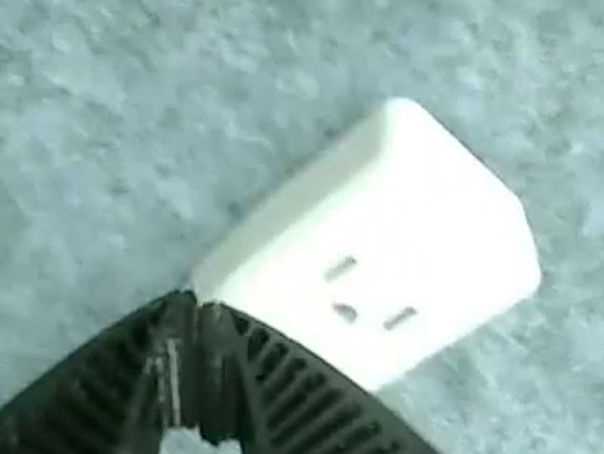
Q1. For this image, is the white outlet socket @ x=383, y=237 less than 87 mm away from the camera? Write 1 for yes and 0 for no.
A1. 0

Q2. In this picture, how far from the camera is point x=19, y=199? I need it in mm. Digits only.
A2. 131

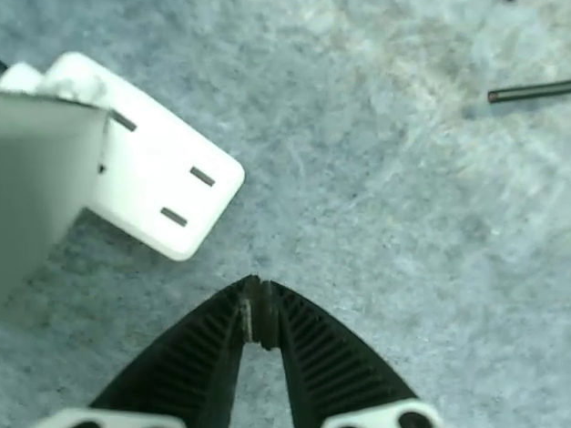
Q3. For this image, is the white rectangular plastic outlet block @ x=162, y=181 less than 180 mm away from the camera? Write 1 for yes and 0 for no.
A3. 1

Q4. In this picture, how far from the camera is point x=390, y=361? I need it in mm. Digits only.
A4. 158

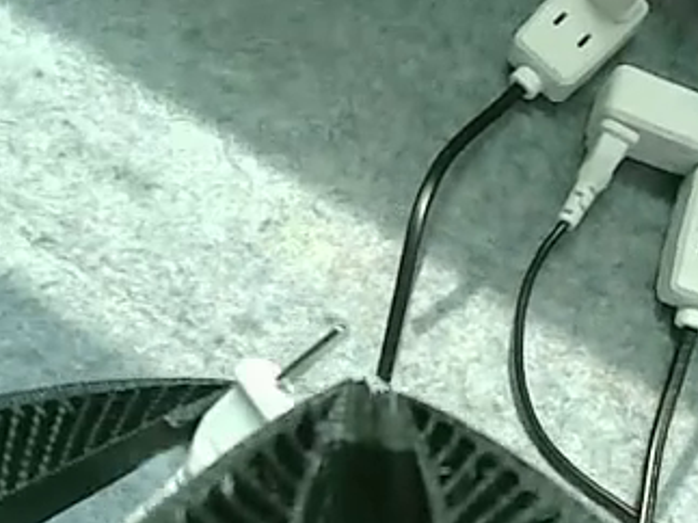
Q5. For this image, is point x=55, y=122 less than 220 mm away from the camera? Write 1 for yes and 0 for no.
A5. 0

Q6. In this picture, how far from the camera is the held plug @ x=253, y=394? I need it in mm. Digits only.
A6. 180

